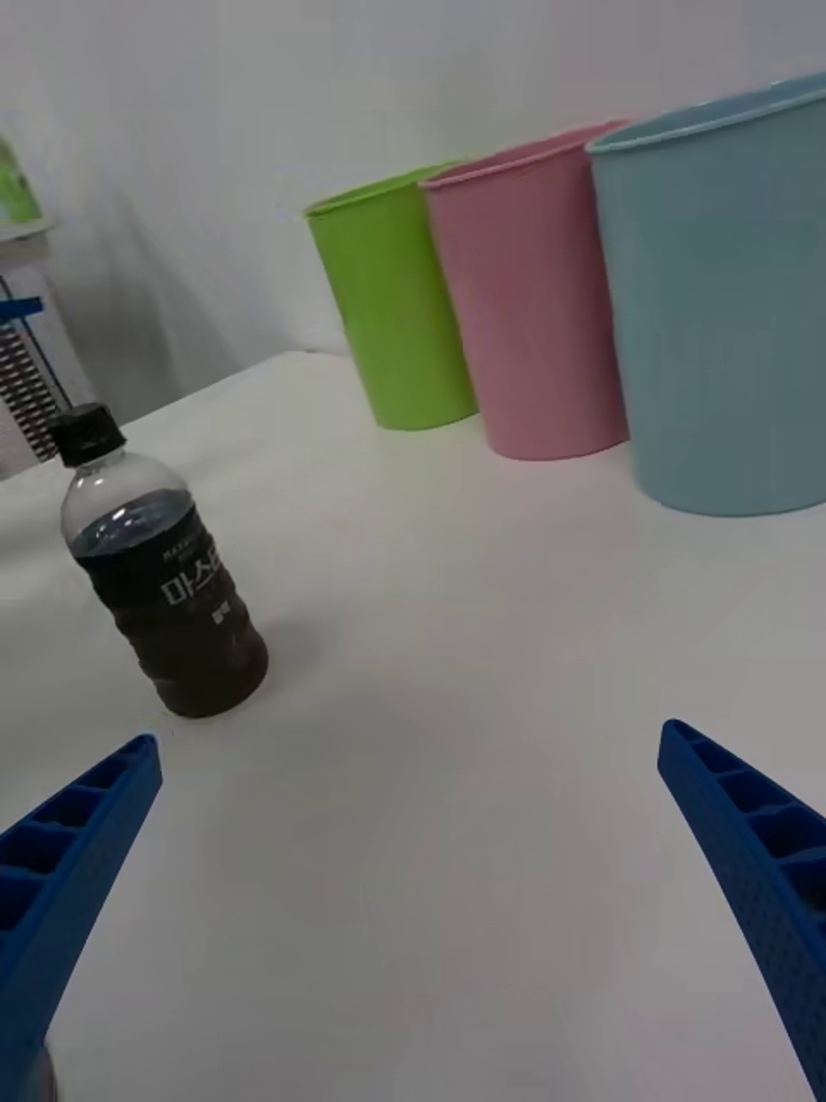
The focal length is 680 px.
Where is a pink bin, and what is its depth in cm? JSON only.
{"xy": [536, 295], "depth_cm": 48.9}
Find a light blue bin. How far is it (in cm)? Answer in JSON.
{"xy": [732, 295], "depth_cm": 35.8}
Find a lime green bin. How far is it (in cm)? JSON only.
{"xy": [401, 295], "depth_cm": 62.0}
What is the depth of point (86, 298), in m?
2.040
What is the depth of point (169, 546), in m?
0.345
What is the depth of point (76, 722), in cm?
42.7
